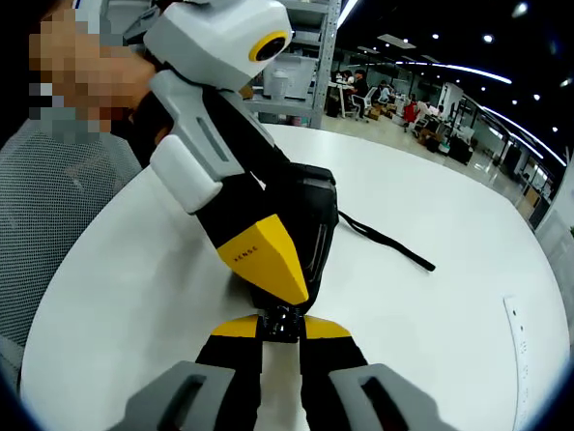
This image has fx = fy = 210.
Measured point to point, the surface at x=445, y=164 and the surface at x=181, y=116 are 429.9 centimeters apart.
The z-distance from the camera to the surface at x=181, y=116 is 7.2 centimeters.
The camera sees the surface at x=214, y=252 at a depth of 17.1 centimeters.
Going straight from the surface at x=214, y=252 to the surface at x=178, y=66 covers 14.7 centimeters.
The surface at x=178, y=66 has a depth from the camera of 7.0 centimeters.
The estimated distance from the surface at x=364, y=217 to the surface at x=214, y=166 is 19.7 centimeters.
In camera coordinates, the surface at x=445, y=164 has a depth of 293.5 centimeters.
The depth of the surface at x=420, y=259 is 17.9 centimeters.
